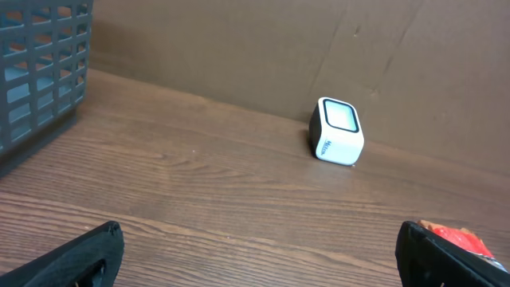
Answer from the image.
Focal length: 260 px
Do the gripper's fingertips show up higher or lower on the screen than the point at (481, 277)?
The gripper's fingertips are higher in the picture.
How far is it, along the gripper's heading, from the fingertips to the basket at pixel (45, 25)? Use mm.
214 mm ahead.
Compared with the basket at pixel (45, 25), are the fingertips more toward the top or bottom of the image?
The fingertips are closer to the bottom edge than the basket at pixel (45, 25).
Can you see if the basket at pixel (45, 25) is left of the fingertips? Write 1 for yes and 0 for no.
1
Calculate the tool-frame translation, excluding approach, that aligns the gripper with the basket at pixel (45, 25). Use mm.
Move the gripper 213 mm left and 66 mm up.
